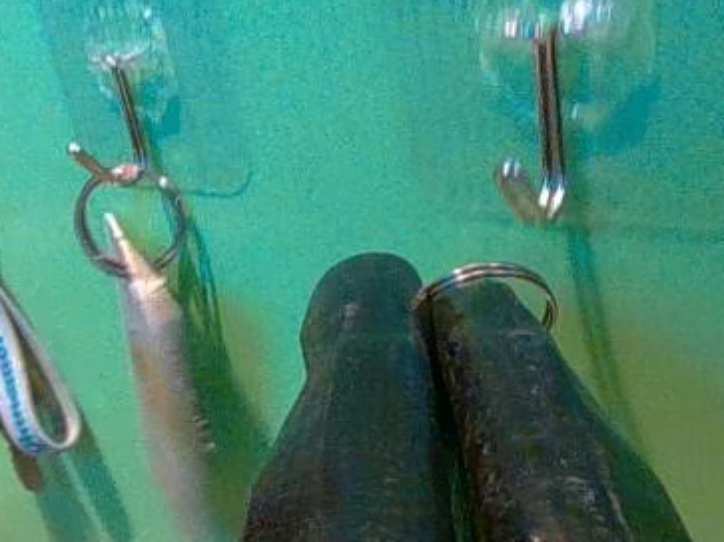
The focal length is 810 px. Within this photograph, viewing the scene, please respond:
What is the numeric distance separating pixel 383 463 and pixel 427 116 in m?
0.069

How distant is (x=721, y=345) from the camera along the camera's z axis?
0.107 meters

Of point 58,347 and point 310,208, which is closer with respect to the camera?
point 310,208

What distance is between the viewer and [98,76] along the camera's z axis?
16.3cm

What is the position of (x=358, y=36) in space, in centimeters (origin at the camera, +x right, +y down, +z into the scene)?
(-0.1, -3.6, 12.1)

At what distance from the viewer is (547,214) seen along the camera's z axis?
0.114 meters

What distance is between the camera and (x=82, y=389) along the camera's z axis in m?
0.226

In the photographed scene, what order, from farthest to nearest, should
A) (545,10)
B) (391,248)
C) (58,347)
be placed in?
(58,347) > (391,248) > (545,10)

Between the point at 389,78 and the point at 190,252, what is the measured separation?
68mm

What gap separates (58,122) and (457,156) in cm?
10.3

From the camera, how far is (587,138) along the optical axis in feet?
0.345

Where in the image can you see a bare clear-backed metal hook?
(545,136)

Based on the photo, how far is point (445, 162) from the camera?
121 mm

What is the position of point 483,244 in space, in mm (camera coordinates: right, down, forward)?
(18, -4, 123)

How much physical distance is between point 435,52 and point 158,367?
9.3 cm

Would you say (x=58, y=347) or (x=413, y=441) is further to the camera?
(x=58, y=347)

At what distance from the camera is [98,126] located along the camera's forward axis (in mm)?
170

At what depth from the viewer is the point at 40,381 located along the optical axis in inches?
8.91
